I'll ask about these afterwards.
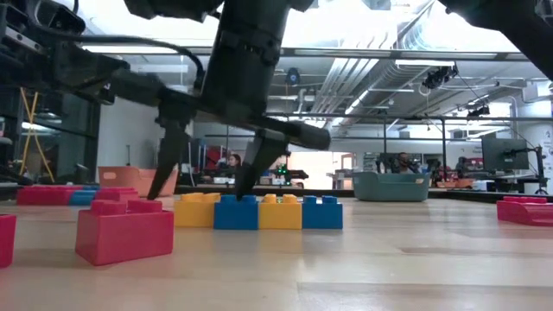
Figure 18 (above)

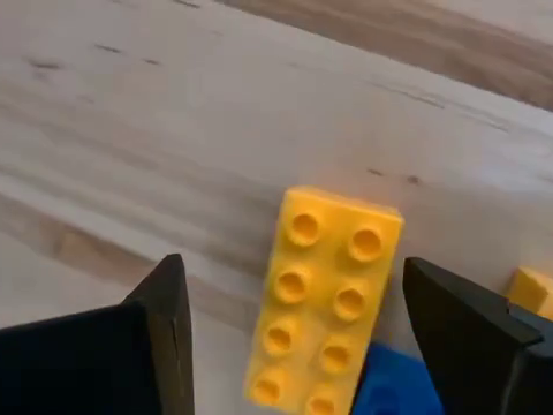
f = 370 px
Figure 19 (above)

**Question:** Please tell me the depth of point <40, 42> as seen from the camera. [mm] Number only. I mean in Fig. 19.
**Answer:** 134

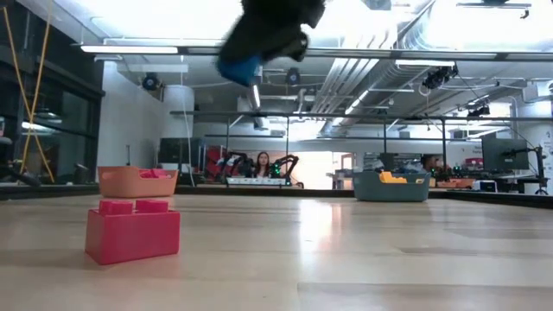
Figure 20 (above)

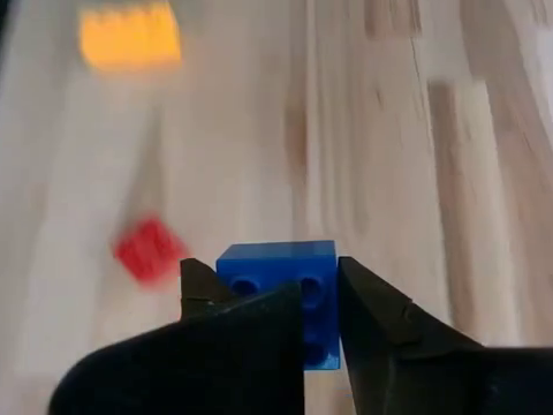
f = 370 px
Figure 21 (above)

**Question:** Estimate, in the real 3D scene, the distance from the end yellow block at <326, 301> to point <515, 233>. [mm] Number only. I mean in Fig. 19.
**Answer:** 59

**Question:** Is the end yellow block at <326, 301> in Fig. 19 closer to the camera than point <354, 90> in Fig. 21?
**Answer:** yep

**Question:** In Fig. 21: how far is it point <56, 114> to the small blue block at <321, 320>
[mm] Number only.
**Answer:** 265

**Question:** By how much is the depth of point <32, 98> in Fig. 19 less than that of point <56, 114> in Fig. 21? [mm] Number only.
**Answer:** 140

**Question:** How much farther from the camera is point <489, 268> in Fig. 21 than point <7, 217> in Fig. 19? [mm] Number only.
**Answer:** 81

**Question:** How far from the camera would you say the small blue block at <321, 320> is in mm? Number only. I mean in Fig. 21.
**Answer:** 100

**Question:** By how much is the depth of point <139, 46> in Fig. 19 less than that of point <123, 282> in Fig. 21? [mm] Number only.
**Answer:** 117

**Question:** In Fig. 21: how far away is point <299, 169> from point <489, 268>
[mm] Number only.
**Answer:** 139

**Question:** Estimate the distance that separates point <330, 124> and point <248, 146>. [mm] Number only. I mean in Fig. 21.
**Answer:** 60

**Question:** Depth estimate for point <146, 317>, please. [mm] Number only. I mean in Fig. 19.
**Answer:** 59

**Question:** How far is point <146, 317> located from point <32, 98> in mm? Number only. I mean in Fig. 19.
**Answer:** 116

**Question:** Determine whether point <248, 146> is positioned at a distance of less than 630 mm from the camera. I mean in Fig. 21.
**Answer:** yep

